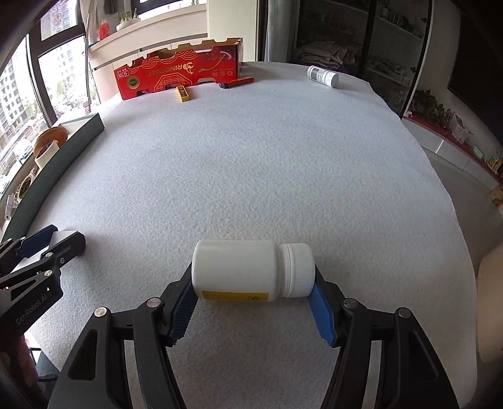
Query: Give me the width of the white bottle seen at 229,270, please. Give it in cm.
Result: About 3.1 centimeters, judging by the image.
Query: what depth is the white bottle seen at 229,270 at
Give it in cm.
Result: The depth is 9.0 centimeters.
